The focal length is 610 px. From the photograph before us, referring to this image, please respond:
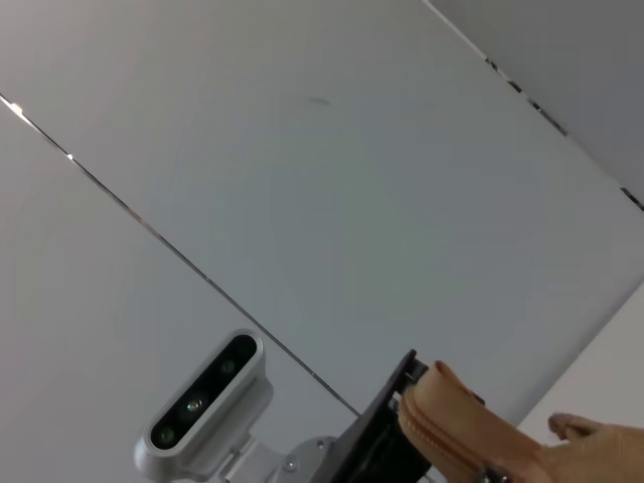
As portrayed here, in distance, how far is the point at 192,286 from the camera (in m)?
0.702

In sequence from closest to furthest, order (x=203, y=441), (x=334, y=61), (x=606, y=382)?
(x=203, y=441)
(x=606, y=382)
(x=334, y=61)

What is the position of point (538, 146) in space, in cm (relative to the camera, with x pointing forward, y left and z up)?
(74.1, -25.4, 11.7)

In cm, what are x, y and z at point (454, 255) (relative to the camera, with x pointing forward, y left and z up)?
(73.1, -15.1, -1.5)

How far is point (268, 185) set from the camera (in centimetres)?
71.0

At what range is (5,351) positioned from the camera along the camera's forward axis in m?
0.683

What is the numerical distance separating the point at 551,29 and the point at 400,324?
35.9 centimetres

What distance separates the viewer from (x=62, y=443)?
68.9 centimetres

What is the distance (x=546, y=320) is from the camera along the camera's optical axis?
29.13 inches

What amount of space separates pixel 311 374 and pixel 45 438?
0.997 feet

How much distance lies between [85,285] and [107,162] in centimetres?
14.1

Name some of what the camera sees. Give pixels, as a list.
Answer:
- peak [453, 429]

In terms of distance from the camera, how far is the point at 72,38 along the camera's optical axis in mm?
691

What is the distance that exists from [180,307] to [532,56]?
48.6 cm

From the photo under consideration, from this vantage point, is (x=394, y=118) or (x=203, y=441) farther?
(x=394, y=118)

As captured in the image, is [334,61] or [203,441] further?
[334,61]

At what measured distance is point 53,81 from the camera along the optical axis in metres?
0.689

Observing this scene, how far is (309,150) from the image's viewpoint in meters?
0.714
